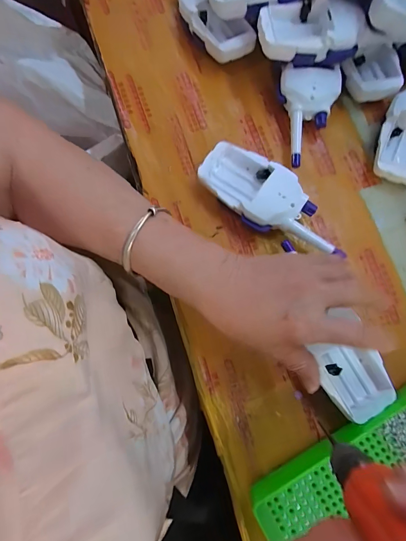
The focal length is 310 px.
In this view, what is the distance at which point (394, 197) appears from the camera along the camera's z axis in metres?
0.337

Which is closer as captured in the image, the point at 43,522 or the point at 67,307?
the point at 43,522

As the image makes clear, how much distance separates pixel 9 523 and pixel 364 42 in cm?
46.4

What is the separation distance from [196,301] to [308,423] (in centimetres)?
16.8

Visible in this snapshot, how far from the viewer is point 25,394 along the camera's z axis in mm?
150

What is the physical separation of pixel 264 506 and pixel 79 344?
0.192m

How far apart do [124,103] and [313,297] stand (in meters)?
0.309

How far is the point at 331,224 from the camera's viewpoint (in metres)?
0.336

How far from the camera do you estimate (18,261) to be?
0.170 metres

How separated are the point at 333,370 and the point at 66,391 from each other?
0.213 m

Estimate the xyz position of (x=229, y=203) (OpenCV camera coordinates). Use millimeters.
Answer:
(27, -68, 312)

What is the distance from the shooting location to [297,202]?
0.299 meters

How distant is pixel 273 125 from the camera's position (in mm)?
355

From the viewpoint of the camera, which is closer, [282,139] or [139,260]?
[139,260]

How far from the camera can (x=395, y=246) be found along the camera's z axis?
0.327m

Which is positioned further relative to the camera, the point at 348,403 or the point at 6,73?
the point at 6,73

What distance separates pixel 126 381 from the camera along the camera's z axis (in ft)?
0.779

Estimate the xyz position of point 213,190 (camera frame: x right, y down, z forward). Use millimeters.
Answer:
(11, -81, 314)

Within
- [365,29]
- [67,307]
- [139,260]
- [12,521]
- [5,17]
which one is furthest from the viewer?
[5,17]

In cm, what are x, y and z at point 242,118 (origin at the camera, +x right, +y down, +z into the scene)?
(4.6, -17.8, 35.9)

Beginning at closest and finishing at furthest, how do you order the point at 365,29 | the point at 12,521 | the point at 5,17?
the point at 12,521 → the point at 365,29 → the point at 5,17

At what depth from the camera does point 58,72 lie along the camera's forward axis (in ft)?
1.398

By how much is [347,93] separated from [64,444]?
43.1cm
